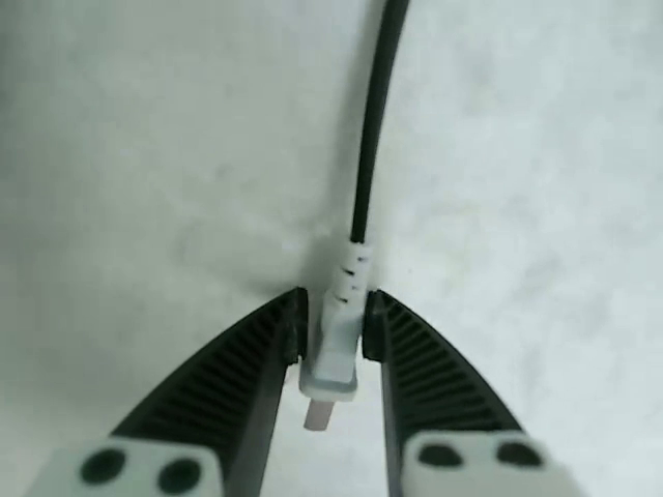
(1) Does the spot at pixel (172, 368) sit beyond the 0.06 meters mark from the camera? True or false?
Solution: true
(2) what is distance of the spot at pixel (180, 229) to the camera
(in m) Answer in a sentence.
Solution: The camera is separated from the spot at pixel (180, 229) by 0.121 meters.
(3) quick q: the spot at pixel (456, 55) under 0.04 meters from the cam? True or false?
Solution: false
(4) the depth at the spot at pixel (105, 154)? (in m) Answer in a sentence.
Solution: From where the picture was taken, the spot at pixel (105, 154) is about 0.111 meters away.
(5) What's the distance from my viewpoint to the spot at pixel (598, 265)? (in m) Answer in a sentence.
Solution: The depth of the spot at pixel (598, 265) is 0.129 meters.
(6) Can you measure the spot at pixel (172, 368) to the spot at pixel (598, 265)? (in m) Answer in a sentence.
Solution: Taking depth into account, the spot at pixel (172, 368) and the spot at pixel (598, 265) are 0.128 meters apart.
